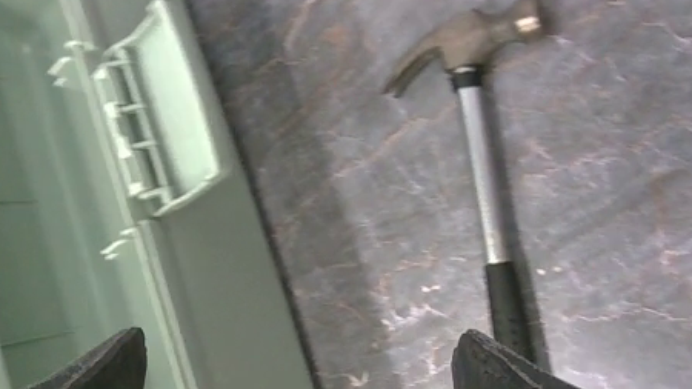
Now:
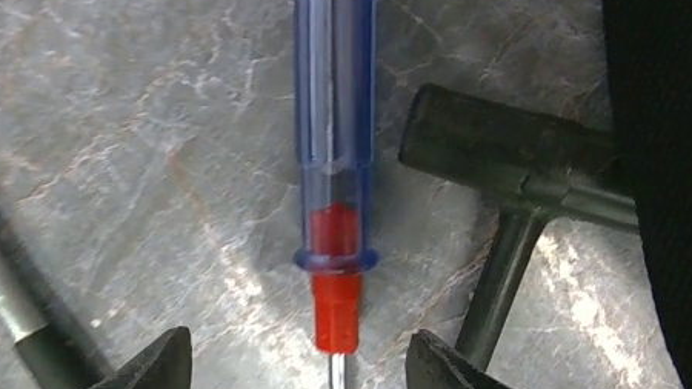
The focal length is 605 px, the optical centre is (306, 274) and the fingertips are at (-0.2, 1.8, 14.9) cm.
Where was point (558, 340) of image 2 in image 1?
out of view
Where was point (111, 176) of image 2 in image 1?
[602, 177]
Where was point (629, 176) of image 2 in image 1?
out of view
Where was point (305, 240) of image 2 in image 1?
out of view
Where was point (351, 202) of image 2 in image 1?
out of view
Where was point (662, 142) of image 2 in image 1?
out of view
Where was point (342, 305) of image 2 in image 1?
out of view
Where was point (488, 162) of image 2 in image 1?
out of view
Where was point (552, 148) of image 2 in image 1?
out of view
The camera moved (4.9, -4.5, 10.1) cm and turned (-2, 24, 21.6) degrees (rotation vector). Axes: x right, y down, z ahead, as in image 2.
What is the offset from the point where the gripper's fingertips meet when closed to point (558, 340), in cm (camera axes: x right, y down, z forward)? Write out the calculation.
In image 1: out of view, so can't triangulate
Estimated depth ≈ 17.9 cm
Right of the camera = (x − centre x) × depth ÷ focal length = (558 − 306) × 17.9 ÷ 605 = 7.5 cm
Down from the camera = (y − centre y) × depth ÷ focal length = (340 − 274) × 17.9 ÷ 605 = 2.0 cm
Offset = (right, down, depth) − fingertips = (7.5, 2.0, 17.9) − (-0.2, 1.8, 14.9) = (7.7, 0.2, 3.0) cm
Would the fingertips close on that exact spot? no
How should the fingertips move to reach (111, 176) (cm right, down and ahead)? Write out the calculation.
In image 1: (602, 177)
Lens distortion: small
Without the rotation = (602, 177) rotated by (2, -24, -21.6) degrees = (280, 116)
Disparity in x = 280 − 111 = 169 px
Pixels from centre = 280 − 306 = -26 px
Depth = (focal length × move right − pixels from centre × move ahead) ÷ disparity = (605 × 4.9 − (-26) × 10.1) ÷ 169 = (2964.5 − (-262.6)) ÷ 169 = 3227.1 ÷ 169 = 19.1 cm
Right of the camera = (x − centre x) × depth ÷ focal length = (111 − 306) × 19.1 ÷ 605 = -6.2 cm
Down from the camera = (y − centre y) × depth ÷ focal length = (176 − 274) × 19.1 ÷ 605 = -3.1 cm
Offset = (right, down, depth) − fingertips = (-6.2, -3.1, 19.1) − (-0.2, 1.8, 14.9) = (-6.0, -4.9, 4.2) cm
Would the fingertips close on that exact spot? no
